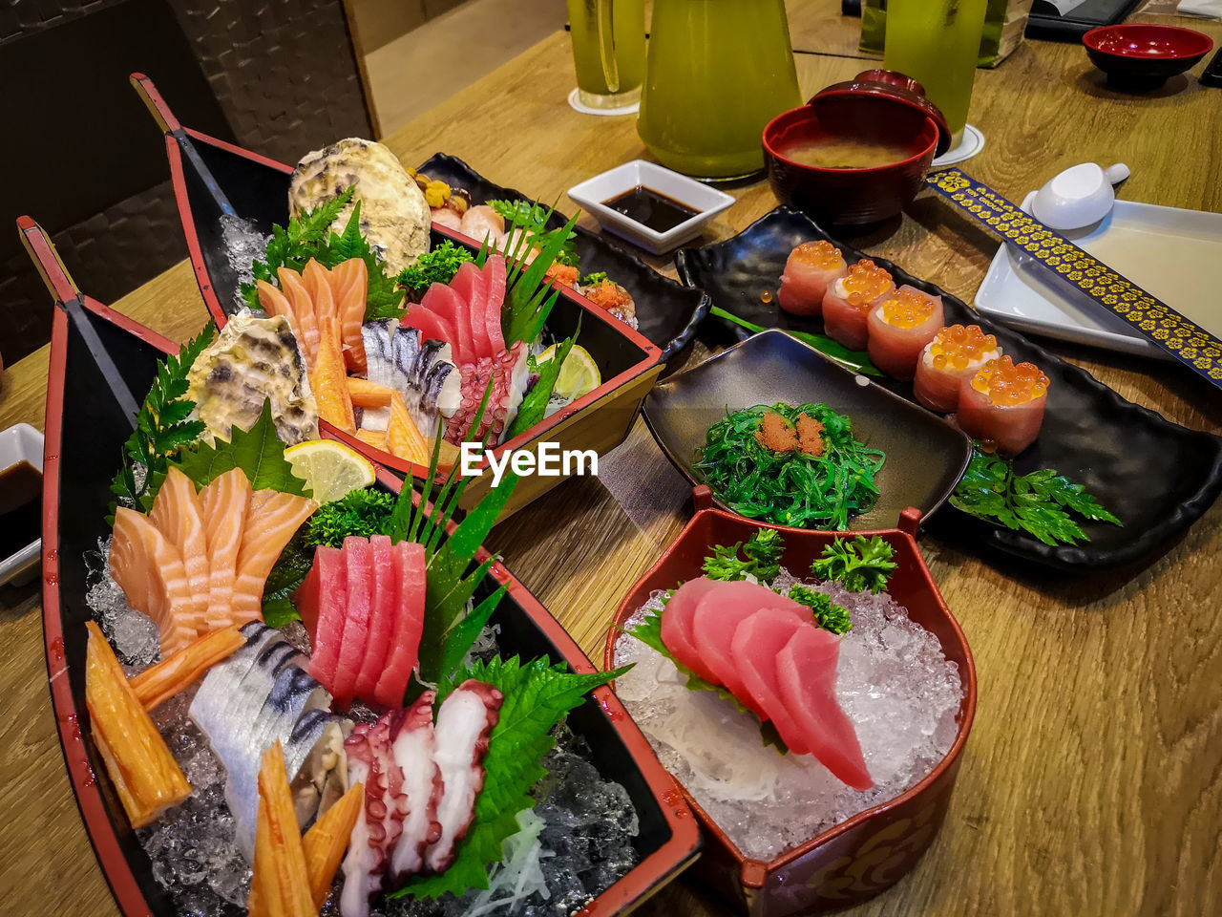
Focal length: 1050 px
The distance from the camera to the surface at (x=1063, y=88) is 79.0cm.
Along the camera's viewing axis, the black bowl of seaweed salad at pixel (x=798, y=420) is 48.8cm out.
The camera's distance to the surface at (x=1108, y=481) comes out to 46.6cm.
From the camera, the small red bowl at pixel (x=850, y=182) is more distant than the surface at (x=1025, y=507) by 16.4cm.
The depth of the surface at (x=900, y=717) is 36.1cm.
